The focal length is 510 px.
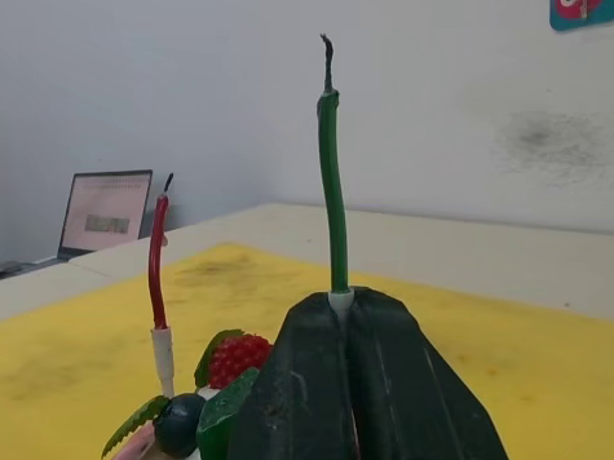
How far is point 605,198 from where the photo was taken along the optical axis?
0.591 metres

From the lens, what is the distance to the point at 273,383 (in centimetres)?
6.7

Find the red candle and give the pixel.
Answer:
[155,271]

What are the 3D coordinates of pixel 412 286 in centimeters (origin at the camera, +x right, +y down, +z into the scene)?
(8.9, 4.8, 42.7)

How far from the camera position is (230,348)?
0.141 metres

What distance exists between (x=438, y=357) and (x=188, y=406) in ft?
0.240

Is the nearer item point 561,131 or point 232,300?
point 232,300

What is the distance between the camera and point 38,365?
1.123 ft

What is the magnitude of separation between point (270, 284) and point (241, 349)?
32.3 centimetres

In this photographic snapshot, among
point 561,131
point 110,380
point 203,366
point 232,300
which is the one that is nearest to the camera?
point 203,366

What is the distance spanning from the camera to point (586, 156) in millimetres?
596

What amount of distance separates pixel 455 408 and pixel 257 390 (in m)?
0.026

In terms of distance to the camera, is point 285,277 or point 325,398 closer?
point 325,398

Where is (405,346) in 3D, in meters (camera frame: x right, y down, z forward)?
(0.014, 0.017, 0.073)

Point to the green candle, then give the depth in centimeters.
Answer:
[330,193], 10.3 centimeters

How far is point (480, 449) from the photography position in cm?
6.0

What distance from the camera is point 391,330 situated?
7.8 cm

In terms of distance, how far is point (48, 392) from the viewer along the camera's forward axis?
0.997 feet
